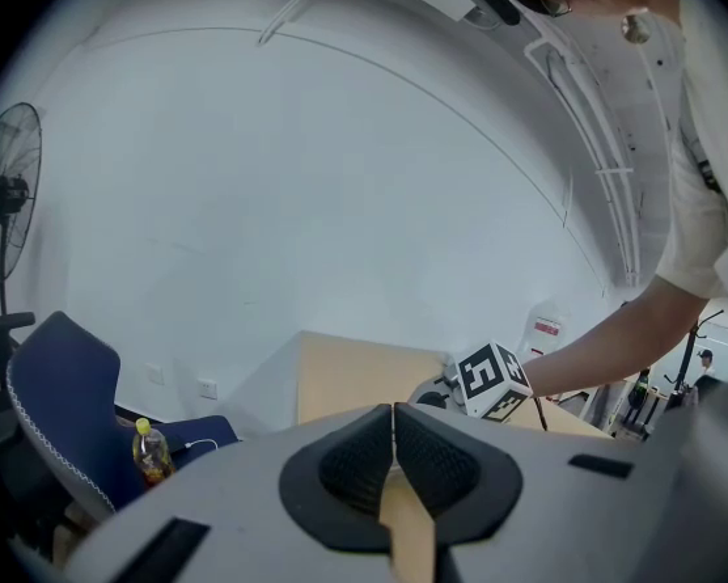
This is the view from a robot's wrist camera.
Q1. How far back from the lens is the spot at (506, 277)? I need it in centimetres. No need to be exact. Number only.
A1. 112

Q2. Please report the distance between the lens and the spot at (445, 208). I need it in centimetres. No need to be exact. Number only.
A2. 94

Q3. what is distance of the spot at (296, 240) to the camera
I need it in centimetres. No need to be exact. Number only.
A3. 79

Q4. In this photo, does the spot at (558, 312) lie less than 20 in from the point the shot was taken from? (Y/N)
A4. N.

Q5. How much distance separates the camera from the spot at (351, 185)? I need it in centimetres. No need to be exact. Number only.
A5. 81

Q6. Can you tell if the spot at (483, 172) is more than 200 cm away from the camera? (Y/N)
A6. N.

